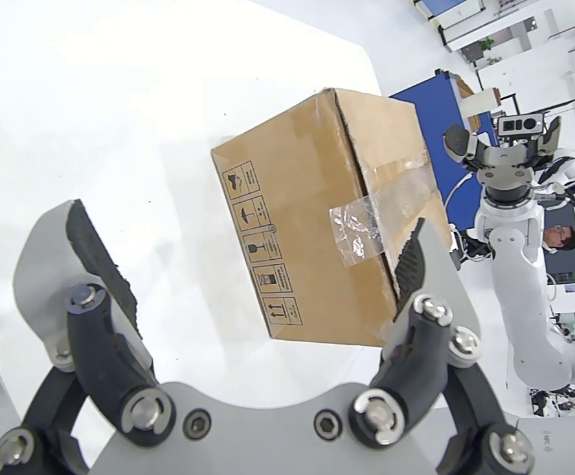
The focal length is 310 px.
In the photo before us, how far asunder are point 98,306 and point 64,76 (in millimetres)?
259

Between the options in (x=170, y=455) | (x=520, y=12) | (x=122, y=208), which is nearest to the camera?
(x=170, y=455)

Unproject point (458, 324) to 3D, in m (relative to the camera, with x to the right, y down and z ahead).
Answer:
(0.047, 0.024, 0.090)

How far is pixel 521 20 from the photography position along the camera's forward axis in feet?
16.385

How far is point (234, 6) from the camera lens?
427mm

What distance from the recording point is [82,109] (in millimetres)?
238

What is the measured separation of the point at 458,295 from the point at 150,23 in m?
0.381

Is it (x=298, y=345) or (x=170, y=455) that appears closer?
(x=170, y=455)

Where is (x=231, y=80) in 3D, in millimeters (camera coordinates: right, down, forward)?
(-75, -213, 399)

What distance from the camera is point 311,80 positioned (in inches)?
23.18

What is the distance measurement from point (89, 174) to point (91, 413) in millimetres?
183

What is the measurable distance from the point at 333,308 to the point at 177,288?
0.153 m

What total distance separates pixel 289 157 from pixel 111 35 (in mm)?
211

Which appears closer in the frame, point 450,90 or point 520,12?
point 450,90

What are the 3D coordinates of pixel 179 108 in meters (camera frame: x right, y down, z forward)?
(-0.119, -0.142, 0.323)

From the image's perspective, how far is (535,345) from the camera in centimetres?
59.8

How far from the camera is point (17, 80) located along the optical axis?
0.658 ft

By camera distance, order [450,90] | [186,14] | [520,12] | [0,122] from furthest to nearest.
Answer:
[520,12]
[450,90]
[186,14]
[0,122]

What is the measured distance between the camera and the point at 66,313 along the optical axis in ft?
0.244

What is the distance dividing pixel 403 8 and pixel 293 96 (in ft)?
18.072

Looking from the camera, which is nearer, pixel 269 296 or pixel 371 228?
pixel 371 228

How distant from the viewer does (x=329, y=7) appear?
2.506 meters

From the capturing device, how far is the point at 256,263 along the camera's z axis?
35.9 cm
